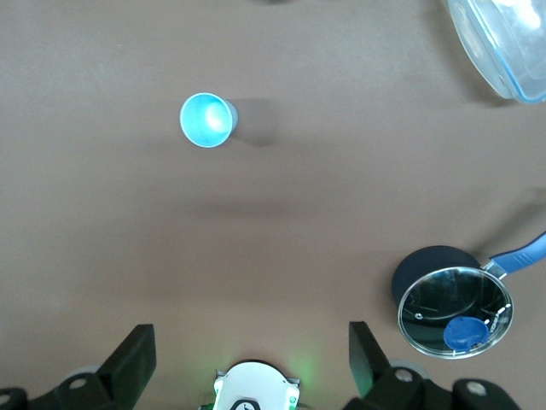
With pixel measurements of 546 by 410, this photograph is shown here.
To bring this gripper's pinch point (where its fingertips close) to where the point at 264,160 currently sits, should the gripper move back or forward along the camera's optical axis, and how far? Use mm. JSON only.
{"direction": "forward", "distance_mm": 400}

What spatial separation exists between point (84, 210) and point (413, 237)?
62.3 cm

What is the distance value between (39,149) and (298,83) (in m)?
0.50

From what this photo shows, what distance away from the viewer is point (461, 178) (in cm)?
52.7

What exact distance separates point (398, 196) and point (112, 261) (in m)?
0.57

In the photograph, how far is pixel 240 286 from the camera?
2.145 feet

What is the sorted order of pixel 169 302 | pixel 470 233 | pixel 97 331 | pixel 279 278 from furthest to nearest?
pixel 97 331 → pixel 169 302 → pixel 279 278 → pixel 470 233

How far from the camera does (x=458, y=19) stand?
1.387 ft

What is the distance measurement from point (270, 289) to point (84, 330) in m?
0.46

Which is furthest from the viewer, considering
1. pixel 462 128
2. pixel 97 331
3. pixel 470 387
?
pixel 97 331

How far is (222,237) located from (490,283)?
0.45 metres

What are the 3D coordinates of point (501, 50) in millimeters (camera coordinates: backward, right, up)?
(-394, 273, 187)

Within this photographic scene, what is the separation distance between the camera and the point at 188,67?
1.739 ft

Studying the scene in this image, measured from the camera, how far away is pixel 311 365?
27.39 inches

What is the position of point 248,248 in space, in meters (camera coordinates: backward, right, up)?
(-0.624, -0.050, -0.080)

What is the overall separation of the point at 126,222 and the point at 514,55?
2.179 feet

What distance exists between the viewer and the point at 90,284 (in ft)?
2.32

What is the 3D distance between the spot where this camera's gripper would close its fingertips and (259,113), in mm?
431

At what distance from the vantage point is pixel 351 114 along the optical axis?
519 millimetres

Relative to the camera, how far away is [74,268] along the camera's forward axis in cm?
69.9

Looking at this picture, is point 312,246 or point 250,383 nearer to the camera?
point 312,246

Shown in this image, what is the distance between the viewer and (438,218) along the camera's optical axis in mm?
554

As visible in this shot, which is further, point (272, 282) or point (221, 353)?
point (221, 353)

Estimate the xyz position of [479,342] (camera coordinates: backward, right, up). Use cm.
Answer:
(-47.5, 29.6, -19.8)

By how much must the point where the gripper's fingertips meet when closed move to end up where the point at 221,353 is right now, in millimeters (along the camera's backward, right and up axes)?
(-556, -107, -261)

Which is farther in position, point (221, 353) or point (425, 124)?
point (221, 353)

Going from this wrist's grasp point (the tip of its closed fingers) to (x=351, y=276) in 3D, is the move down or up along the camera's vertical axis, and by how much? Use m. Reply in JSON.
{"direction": "down", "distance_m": 0.070}
